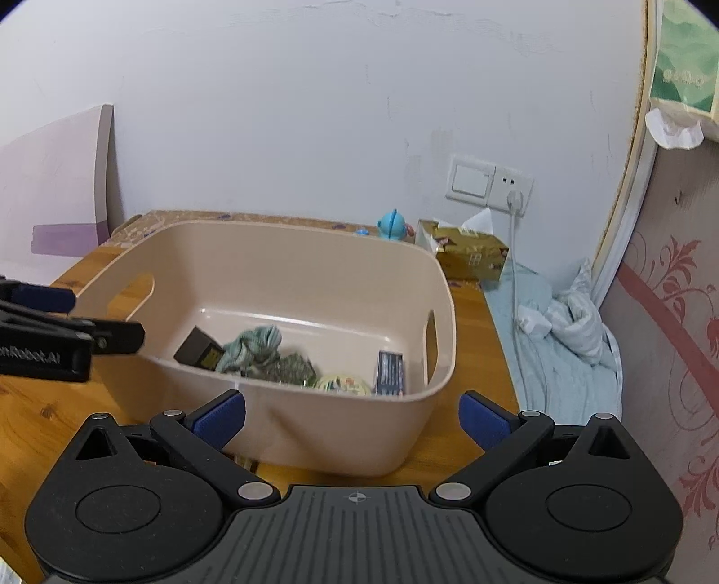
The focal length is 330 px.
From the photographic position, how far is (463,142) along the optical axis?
550 millimetres

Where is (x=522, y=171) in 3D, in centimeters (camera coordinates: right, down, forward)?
(32.5, -28.8, 56.3)

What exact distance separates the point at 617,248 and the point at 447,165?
424 mm

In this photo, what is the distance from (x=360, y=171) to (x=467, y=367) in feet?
1.428

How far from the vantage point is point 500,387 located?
13.56 inches

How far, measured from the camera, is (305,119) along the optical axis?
55.6 centimetres

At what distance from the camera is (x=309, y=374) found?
0.295m

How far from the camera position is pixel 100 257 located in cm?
49.1

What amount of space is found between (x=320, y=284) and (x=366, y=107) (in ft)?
1.292

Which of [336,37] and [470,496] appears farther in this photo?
[336,37]

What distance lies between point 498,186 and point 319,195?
36.0cm

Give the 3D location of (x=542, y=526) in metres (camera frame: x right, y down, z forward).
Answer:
(0.032, 0.036, 0.043)

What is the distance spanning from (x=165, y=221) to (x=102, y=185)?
0.227m

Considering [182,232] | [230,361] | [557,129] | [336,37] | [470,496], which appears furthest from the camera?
[557,129]

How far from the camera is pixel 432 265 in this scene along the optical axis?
0.998 feet

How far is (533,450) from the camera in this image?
0.072 m

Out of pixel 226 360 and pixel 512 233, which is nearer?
pixel 226 360

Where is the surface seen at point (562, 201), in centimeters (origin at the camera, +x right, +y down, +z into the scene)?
(43.0, -24.4, 58.1)

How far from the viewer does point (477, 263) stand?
1.668 ft

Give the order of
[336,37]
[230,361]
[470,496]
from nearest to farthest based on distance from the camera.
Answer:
[470,496]
[230,361]
[336,37]

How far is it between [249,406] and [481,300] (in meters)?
0.399

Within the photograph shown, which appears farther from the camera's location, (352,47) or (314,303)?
(352,47)

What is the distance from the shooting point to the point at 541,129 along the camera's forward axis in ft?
1.653
